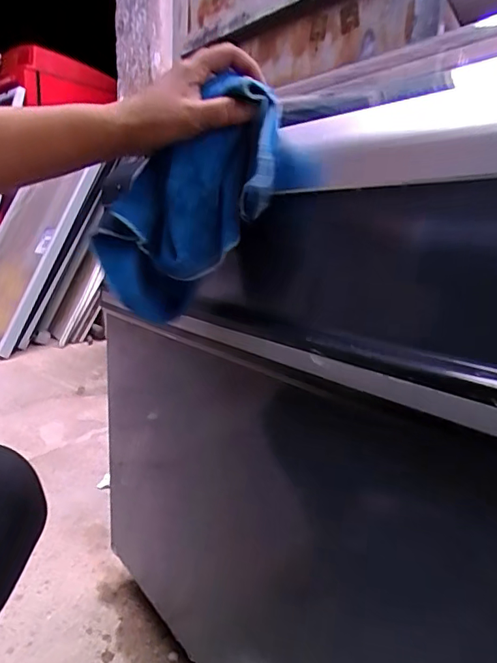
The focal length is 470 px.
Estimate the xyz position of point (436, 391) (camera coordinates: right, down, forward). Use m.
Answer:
(0.123, 0.039, 0.306)

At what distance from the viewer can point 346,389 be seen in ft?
1.211

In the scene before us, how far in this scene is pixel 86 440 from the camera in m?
1.369

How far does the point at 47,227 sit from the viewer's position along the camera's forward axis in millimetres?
1935

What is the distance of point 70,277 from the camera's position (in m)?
1.997

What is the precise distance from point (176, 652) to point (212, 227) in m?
0.655

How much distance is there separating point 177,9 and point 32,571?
2.134m

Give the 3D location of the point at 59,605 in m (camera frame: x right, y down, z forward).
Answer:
(-0.322, 0.467, 0.797)

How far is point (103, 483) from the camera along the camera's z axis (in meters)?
1.153

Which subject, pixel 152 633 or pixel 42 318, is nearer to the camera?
pixel 152 633

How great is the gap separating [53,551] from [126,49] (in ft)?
6.428

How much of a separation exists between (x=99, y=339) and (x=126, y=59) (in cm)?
120.6

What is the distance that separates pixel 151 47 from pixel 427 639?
2.259m

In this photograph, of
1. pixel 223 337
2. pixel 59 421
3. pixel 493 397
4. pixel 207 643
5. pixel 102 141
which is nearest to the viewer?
pixel 493 397

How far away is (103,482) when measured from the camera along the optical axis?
1152 millimetres

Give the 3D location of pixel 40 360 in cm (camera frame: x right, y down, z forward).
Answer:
(-81.7, 11.4, 183.5)

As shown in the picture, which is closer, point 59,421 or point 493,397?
point 493,397

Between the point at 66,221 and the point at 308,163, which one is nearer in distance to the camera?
the point at 308,163

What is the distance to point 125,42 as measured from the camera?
2.010 meters

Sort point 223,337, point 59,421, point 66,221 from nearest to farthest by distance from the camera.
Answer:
1. point 223,337
2. point 59,421
3. point 66,221

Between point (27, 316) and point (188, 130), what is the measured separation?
1799 mm

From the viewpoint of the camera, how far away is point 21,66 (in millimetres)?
2226

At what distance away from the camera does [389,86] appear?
56.7 cm
